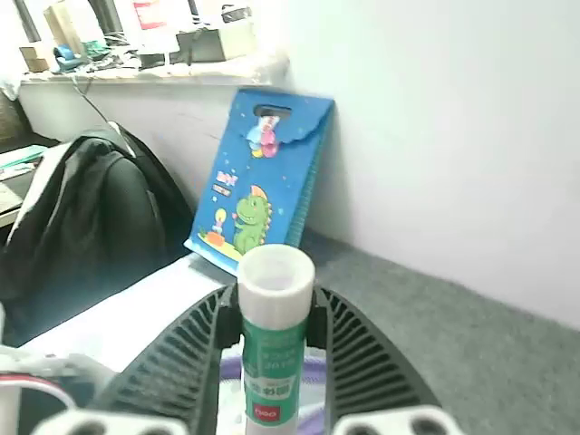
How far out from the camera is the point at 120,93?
3.258 ft

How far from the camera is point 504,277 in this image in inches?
18.22

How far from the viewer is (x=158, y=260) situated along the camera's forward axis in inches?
31.31

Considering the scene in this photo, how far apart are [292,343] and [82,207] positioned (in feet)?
2.601

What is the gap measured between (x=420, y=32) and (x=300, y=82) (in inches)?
7.51

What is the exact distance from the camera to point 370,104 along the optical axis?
503 millimetres

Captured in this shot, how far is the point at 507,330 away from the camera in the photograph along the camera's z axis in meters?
0.435

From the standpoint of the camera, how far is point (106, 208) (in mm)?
793

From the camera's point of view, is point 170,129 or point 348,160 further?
point 170,129

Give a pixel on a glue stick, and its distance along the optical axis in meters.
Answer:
(275, 349), 0.116 meters

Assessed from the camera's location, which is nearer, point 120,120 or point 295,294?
point 295,294

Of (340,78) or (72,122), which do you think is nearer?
(340,78)

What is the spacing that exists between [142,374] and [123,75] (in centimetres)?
93.8

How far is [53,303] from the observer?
0.841 meters

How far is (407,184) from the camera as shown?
51.1 centimetres

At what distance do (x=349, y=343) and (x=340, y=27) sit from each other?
468 millimetres

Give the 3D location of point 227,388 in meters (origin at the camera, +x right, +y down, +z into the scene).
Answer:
(-0.072, 0.173, 0.417)

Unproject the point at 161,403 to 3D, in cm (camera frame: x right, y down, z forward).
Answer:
(-2.6, 3.6, 7.9)
